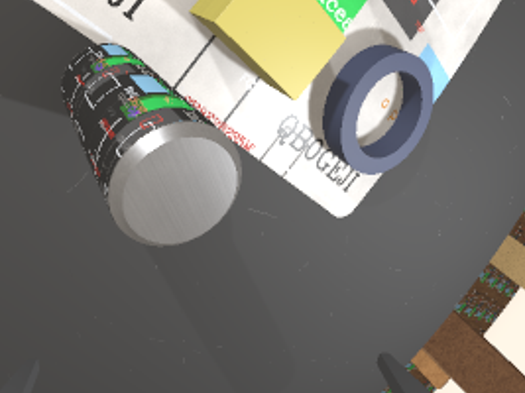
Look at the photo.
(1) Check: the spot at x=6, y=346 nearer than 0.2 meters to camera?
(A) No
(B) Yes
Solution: (A) No
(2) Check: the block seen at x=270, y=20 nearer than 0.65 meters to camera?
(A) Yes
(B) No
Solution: (A) Yes
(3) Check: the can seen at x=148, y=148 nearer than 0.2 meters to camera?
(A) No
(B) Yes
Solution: (B) Yes
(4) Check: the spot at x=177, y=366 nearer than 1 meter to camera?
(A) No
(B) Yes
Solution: (B) Yes
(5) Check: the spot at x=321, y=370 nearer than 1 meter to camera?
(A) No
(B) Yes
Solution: (B) Yes
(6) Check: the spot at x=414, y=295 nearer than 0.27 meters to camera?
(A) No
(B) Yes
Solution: (A) No
